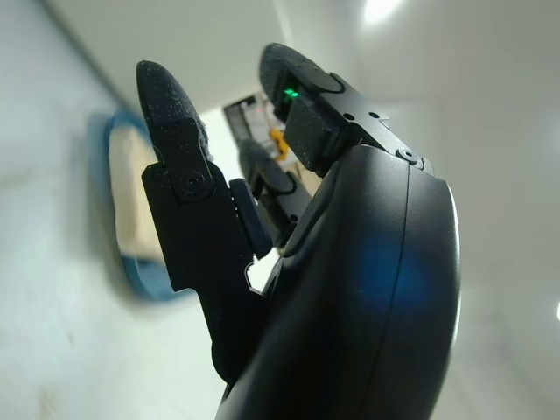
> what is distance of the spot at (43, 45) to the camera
19.9 centimeters
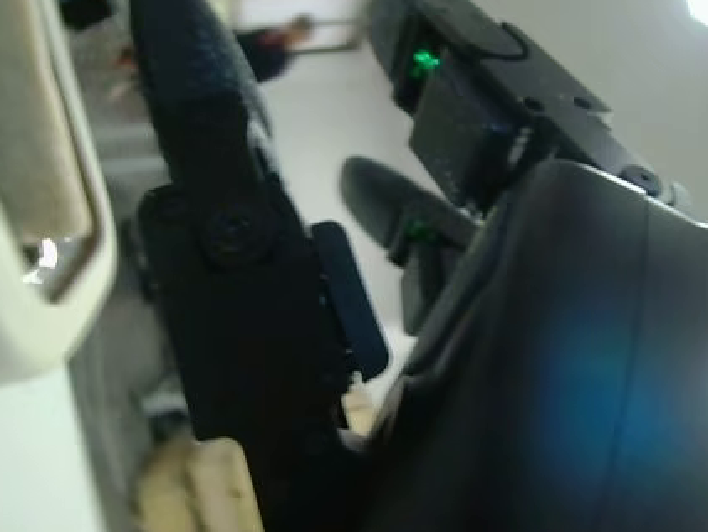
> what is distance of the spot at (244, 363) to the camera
7.2 centimeters
